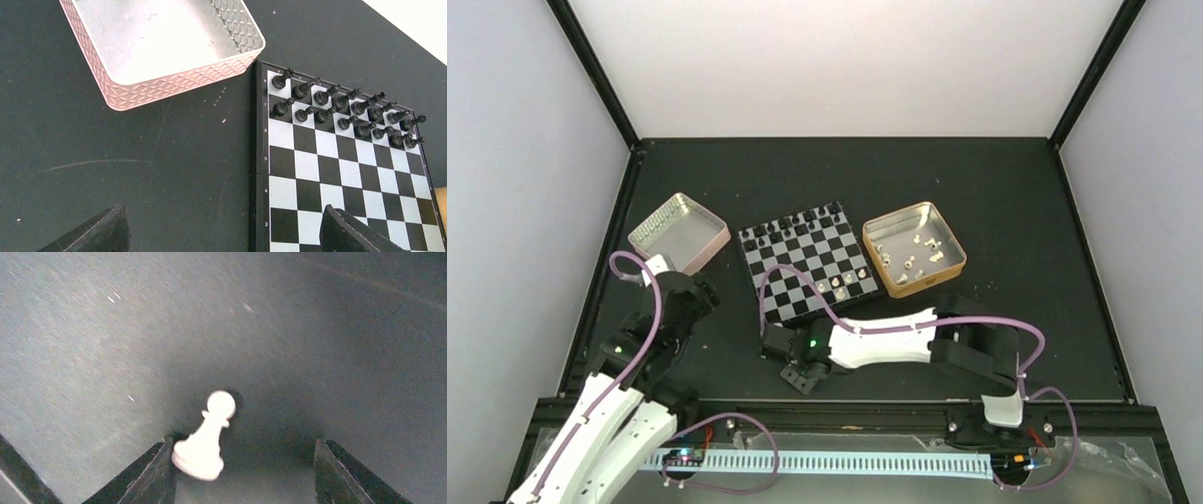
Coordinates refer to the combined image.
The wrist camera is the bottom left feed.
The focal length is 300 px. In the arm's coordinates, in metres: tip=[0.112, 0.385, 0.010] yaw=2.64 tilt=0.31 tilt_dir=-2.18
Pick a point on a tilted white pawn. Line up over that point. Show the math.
Tilted white pawn: at (205, 438)
Going straight down, the gripper lands at: (246, 457)
Error right in the image ≈ -0.013 m
Error up in the image ≈ 0.008 m
Image right, in the arm's axes = (cos(yaw), sin(yaw)) = (cos(2.64), sin(2.64)) = (-0.877, 0.481)
Image up, in the arm's axes = (-sin(yaw), cos(yaw)) = (-0.481, -0.877)
Move = error right × image right + error up × image up = -0.013 × (-0.877, 0.481) + 0.008 × (-0.481, -0.877) = (0.008, -0.013) m
Target = tip + move = (0.112, 0.385) + (0.008, -0.013) = (0.120, 0.372) m
Distance to move = √(0.008² + (-0.013)²) = 0.015 m
Lined up before the move (within 0.02 m)? 0.015 < 0.02, so yes
